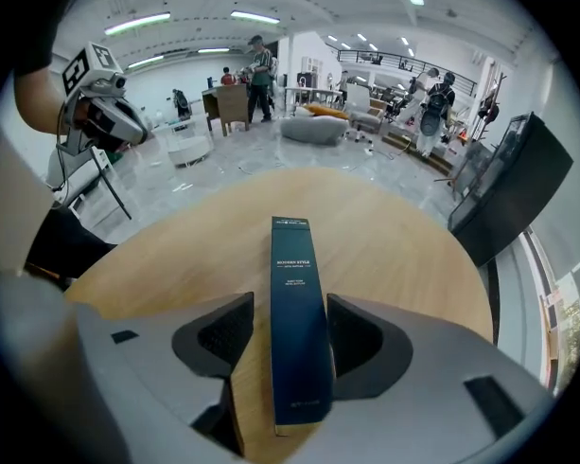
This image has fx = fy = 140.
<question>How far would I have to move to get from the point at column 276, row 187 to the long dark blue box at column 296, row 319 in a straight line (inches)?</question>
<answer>7.6</answer>
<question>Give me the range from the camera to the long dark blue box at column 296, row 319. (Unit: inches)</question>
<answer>3.6</answer>
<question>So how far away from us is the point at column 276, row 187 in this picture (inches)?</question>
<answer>8.9</answer>
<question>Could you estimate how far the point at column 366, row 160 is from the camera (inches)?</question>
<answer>55.1</answer>
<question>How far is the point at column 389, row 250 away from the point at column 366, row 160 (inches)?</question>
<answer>66.0</answer>
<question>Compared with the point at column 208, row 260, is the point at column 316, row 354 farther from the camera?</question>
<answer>No</answer>
